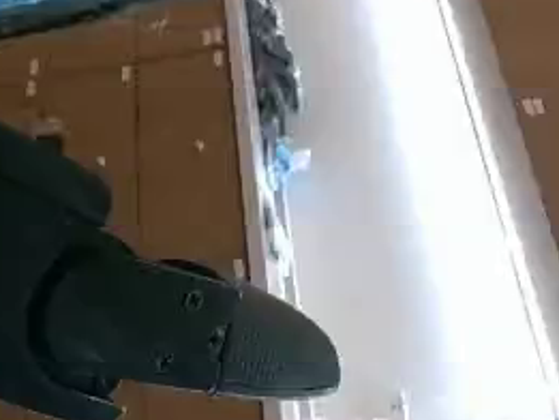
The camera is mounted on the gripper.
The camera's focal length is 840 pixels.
Q: Along the optical axis, what's the offset from pixel [474, 369] to pixel [365, 144]?
A: 37 centimeters.
Q: Which is the more distant of pixel [324, 82] and pixel [500, 11]?
A: Pixel [324, 82].
Q: If you measured straight from pixel [324, 82] to pixel [517, 161] with a ruler, what would you get?
A: 77 centimeters.
Q: Guess how far pixel [517, 161] is from the lens.
A: 200 centimeters.
Q: Depth reading at pixel [125, 131]?
A: 216 centimeters.
Q: What's the distance to pixel [215, 243] from the camera position?
A: 197 centimeters.
